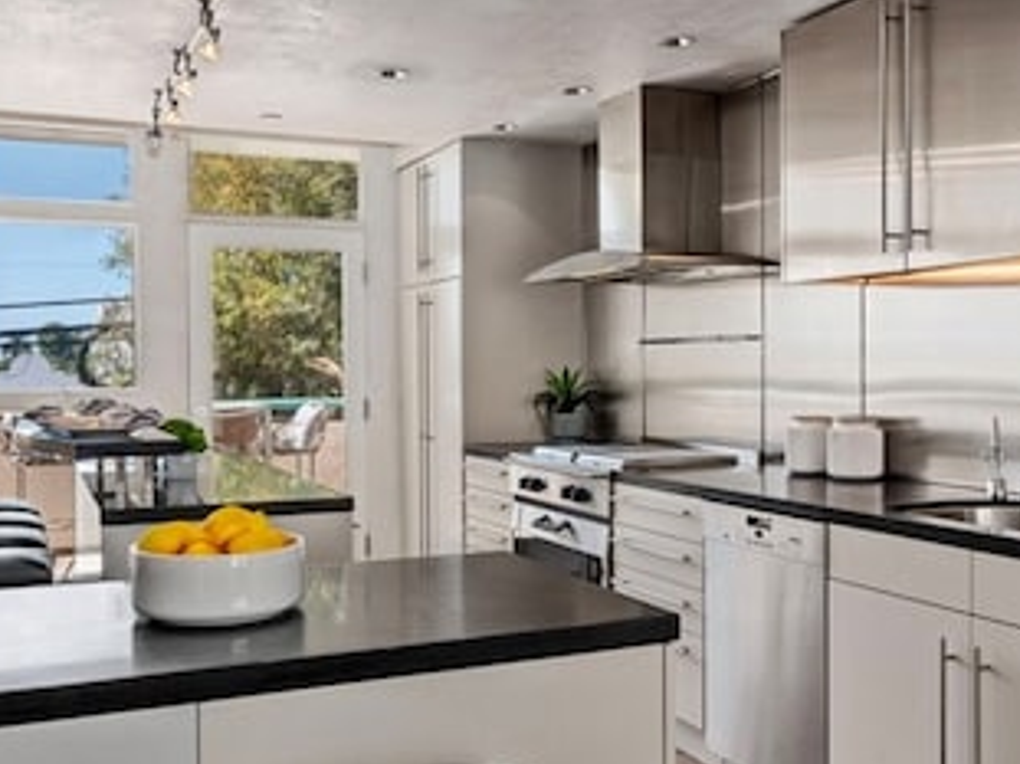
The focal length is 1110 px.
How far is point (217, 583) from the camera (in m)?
1.658
